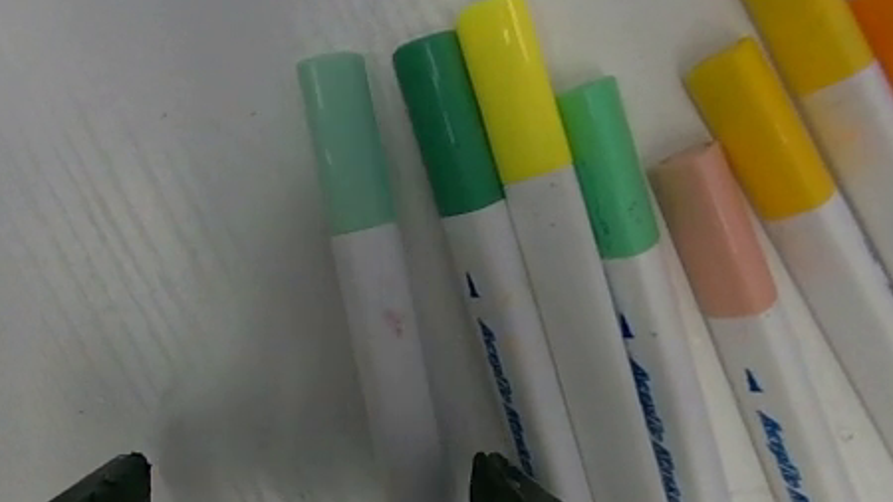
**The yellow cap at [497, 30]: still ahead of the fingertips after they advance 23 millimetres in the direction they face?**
Yes

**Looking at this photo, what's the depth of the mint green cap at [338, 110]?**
Its depth is about 140 millimetres.

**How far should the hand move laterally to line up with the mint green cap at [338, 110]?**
That's 4 millimetres right.

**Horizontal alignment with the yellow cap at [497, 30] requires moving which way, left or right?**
Right.

